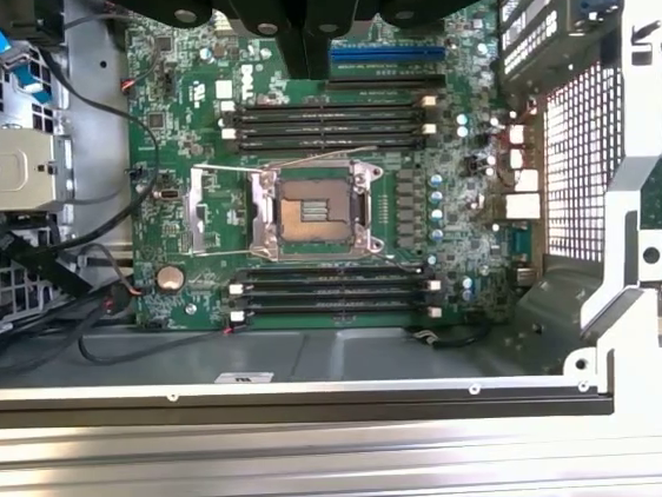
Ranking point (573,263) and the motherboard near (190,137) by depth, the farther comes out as the motherboard near (190,137).
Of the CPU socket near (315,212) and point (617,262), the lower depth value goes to point (617,262).
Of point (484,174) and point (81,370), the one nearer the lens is point (81,370).
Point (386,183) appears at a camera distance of 14 inches.
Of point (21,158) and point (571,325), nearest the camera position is point (571,325).
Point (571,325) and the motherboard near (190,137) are 11 inches apart.
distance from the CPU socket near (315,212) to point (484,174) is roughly 5 inches
